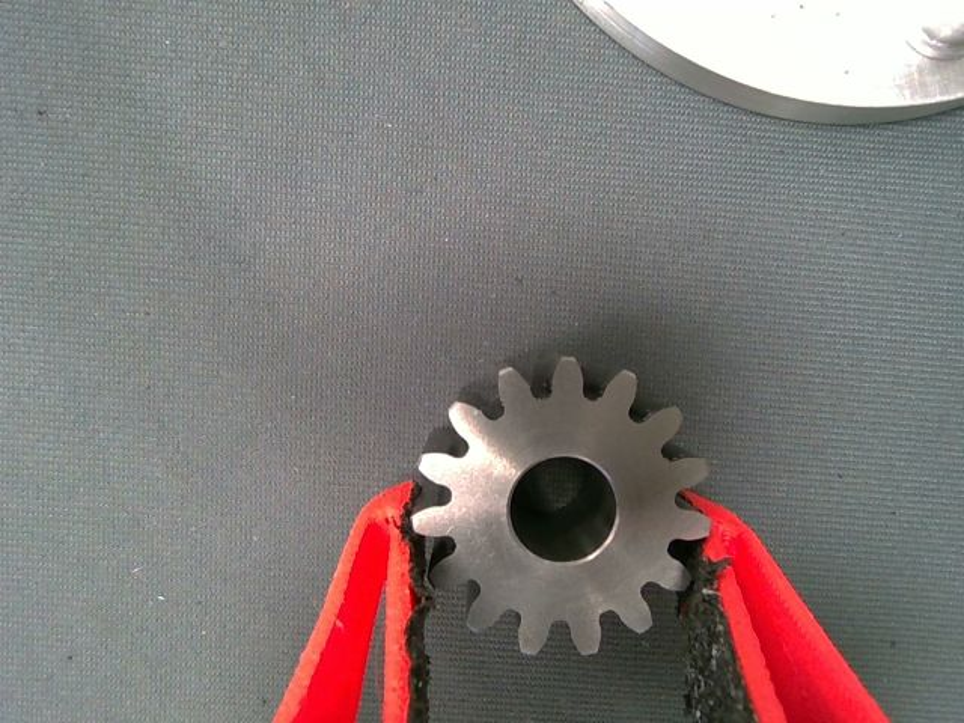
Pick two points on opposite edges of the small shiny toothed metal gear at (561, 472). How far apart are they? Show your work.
Real span ≈ 3.6 cm
Edges: (561, 360), (561, 619)
Span in the image = 619 - 360 = 259 px
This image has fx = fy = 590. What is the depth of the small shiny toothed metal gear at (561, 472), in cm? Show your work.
Distance from the camera = focal length × real span / span in the image = 590 × 3.6 / 259 = 8.2 cm
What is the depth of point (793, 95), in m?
0.093
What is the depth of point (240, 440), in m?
0.098
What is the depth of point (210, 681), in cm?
10.0
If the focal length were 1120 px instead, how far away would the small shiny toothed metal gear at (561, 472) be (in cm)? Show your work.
Distance from the camera = focal length × real span / span in the image = 1120 × 3.6 / 259 = 15.6 cm
